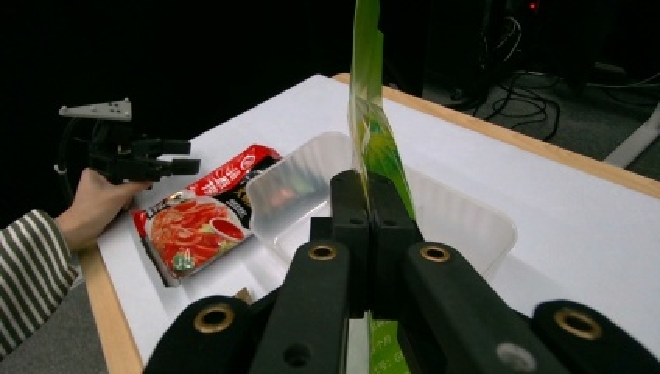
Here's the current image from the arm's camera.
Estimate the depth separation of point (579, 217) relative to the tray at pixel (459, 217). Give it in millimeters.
56 millimeters.
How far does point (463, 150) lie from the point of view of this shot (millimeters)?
468 millimeters.
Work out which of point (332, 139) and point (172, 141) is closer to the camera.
Point (332, 139).
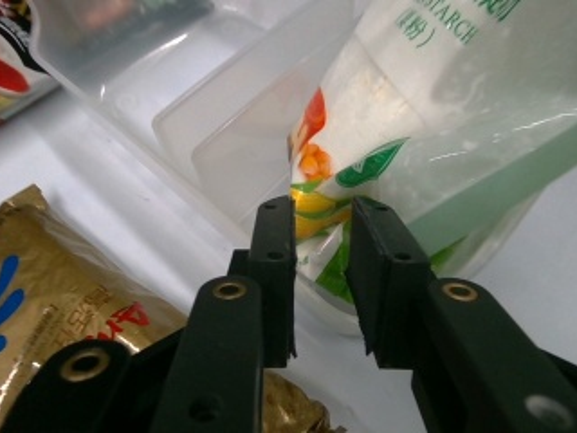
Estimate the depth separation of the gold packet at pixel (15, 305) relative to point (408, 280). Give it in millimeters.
78 millimeters.
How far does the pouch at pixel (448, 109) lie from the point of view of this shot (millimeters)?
108 millimeters.
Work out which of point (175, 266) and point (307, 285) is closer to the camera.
Point (307, 285).
